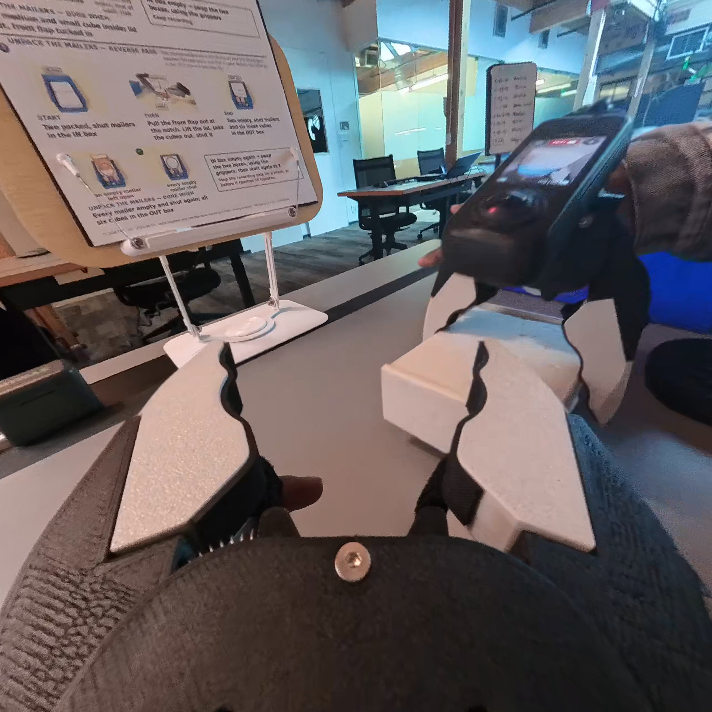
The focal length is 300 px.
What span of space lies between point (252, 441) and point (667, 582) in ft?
0.28

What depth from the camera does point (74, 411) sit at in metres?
0.33

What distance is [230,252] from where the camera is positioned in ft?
5.20

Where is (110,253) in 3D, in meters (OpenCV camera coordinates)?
(-0.261, -0.109, 0.319)

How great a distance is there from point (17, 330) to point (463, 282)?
2.00 metres

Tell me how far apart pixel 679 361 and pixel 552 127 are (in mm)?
260

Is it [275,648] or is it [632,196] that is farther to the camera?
[632,196]

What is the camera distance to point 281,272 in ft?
11.62

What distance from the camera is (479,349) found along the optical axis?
0.11 meters

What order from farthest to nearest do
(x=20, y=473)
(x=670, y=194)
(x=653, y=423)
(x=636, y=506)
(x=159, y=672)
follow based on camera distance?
(x=20, y=473) → (x=653, y=423) → (x=670, y=194) → (x=636, y=506) → (x=159, y=672)

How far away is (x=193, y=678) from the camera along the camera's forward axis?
3.8 centimetres

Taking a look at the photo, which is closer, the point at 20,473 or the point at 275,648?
the point at 275,648

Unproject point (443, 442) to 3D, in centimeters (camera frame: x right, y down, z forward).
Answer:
(6.0, 5.9, 20.6)

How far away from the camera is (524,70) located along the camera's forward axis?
132.0 cm

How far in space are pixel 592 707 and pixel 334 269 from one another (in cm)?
347.9

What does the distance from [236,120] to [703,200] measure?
45.3cm

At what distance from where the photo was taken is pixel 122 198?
1.040 feet

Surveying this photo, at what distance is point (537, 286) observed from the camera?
187mm

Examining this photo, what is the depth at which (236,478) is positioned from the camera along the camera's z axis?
67 millimetres

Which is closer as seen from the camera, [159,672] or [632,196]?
[159,672]

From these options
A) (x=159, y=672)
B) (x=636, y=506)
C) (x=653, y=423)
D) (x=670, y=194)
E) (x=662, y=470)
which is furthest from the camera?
(x=653, y=423)

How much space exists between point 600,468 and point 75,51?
500 millimetres

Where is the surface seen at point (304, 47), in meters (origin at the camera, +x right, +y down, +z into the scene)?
(-0.726, -4.351, 4.214)
